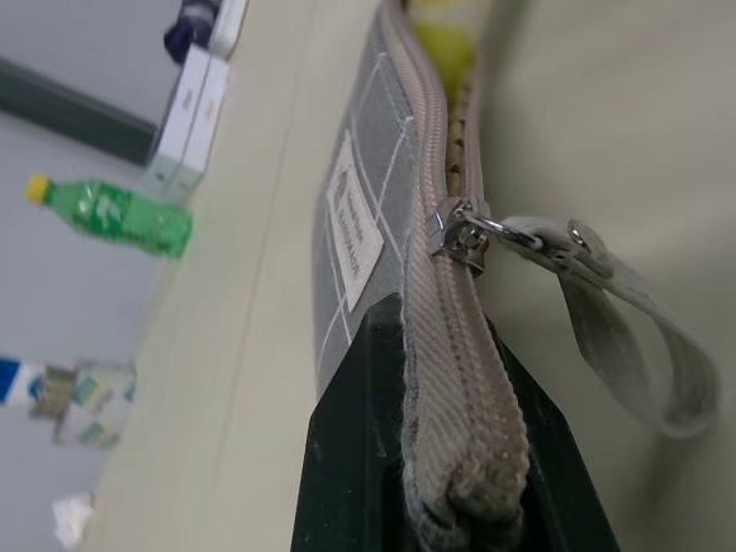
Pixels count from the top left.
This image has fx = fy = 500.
Please report the distance between the lens and the point at (x=393, y=115).
Options: 0.123m | 0.080m
Answer: 0.123m
What is the direct line distance between the point at (x=615, y=289) and the point at (x=417, y=355)?
Options: 0.043m | 0.090m | 0.030m | 0.063m
Answer: 0.043m
If you stretched a string from the point at (x=15, y=99) straight to the point at (x=689, y=19), how long would it be?
Options: 0.610m | 0.969m
Answer: 0.969m
